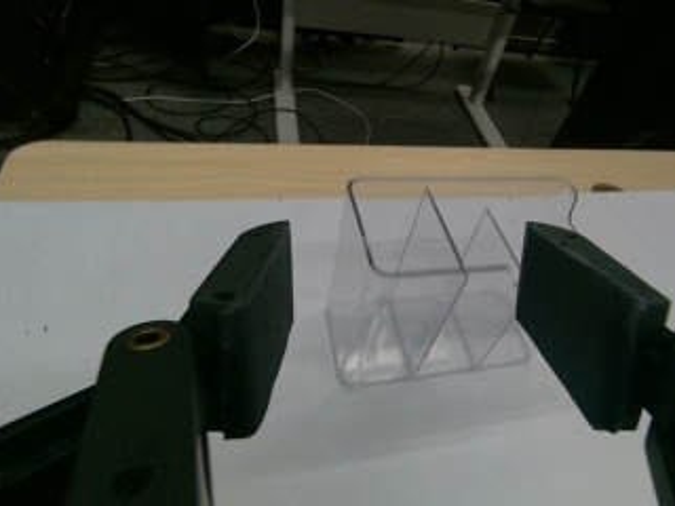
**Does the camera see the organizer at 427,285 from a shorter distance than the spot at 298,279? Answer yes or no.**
yes

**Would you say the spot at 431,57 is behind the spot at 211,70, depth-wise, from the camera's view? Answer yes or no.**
yes

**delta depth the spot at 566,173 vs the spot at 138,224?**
Approximately 5.8 inches.

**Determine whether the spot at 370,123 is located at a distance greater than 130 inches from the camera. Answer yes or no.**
no

